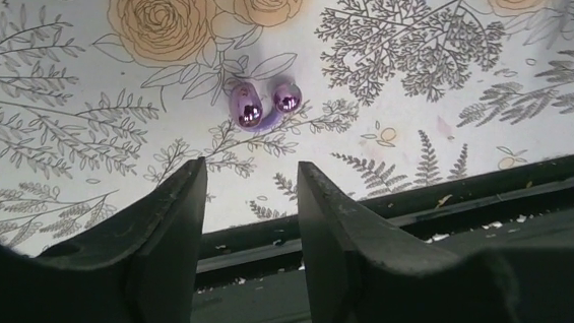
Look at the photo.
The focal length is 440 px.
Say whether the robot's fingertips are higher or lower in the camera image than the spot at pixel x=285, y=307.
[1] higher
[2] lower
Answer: [1]
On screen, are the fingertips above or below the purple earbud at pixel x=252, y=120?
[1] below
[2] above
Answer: [1]
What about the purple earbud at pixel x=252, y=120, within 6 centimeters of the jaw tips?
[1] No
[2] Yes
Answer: [2]
